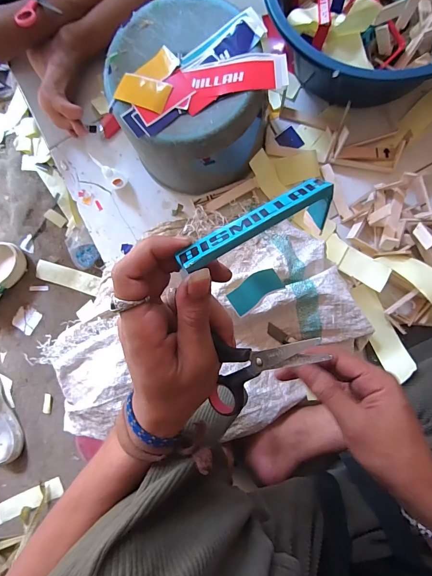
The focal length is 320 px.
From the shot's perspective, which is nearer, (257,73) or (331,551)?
(331,551)

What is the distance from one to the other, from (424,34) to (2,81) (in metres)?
0.86

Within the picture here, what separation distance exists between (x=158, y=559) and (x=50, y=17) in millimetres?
766

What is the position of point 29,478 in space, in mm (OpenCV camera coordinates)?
(-430, 440, 758)

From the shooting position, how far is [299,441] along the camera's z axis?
0.50 meters

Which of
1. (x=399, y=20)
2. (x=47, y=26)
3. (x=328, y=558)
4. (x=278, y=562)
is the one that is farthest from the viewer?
(x=47, y=26)

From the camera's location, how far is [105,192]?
620mm

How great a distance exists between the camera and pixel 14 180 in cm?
74.7

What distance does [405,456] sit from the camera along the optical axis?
0.24 metres

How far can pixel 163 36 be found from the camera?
449 millimetres

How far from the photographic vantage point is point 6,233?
2.412 feet

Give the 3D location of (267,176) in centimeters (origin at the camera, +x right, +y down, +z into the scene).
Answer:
(9.2, -19.7, 55.9)

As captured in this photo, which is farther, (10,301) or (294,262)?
(10,301)

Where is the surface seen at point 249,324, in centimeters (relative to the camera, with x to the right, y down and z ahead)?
(5.2, 5.6, 49.7)

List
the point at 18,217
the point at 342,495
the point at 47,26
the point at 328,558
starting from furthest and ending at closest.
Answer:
the point at 18,217, the point at 47,26, the point at 342,495, the point at 328,558

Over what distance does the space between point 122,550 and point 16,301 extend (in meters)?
0.72

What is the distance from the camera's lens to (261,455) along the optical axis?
48.4 centimetres

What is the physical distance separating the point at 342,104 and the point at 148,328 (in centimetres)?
56.3

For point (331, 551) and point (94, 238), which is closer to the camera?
point (331, 551)

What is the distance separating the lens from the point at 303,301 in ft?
1.58

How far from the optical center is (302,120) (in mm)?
573

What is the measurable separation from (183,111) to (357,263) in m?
0.36

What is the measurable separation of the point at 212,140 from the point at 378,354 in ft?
1.39
